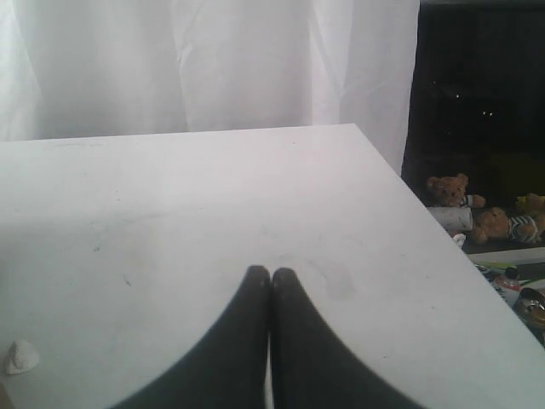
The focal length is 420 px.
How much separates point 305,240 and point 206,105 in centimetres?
41.5

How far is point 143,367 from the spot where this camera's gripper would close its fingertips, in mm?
248

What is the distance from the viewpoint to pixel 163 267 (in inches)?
16.60

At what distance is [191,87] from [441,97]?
130.5 cm

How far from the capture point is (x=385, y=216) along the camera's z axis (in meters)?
0.494

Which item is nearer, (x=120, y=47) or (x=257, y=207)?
(x=257, y=207)

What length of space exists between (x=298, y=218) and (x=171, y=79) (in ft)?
1.310

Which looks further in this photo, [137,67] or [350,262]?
[137,67]

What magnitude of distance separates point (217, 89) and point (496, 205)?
1.258m

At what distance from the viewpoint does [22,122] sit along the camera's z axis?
73.6cm

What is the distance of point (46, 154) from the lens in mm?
650

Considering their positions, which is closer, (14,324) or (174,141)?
(14,324)

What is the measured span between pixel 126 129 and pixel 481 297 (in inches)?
24.96

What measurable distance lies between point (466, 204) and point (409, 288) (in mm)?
1253

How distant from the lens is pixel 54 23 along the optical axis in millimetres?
674

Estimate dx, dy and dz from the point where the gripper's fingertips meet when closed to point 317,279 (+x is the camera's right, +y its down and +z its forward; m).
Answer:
(0.044, 0.058, 0.282)

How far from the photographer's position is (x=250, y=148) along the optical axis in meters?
0.663

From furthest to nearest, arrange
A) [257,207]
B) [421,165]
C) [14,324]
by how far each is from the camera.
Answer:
[421,165] → [257,207] → [14,324]

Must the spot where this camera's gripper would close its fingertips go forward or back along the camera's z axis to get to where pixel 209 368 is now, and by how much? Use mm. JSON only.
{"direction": "back", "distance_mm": 51}

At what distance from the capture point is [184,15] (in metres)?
0.703

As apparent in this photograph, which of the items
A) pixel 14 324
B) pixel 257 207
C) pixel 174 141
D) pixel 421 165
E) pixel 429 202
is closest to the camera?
pixel 14 324

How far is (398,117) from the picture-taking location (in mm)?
846

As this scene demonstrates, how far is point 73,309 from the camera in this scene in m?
0.374

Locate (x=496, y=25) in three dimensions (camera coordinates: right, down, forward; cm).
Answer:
(84.9, -60.4, 160.1)

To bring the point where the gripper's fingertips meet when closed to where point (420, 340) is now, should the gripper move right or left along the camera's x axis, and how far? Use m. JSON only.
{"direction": "right", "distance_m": 0.120}

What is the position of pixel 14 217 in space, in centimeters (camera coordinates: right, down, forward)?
(-30.4, 3.8, 50.1)

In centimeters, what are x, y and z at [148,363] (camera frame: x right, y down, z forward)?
(-9.4, 13.7, 32.5)
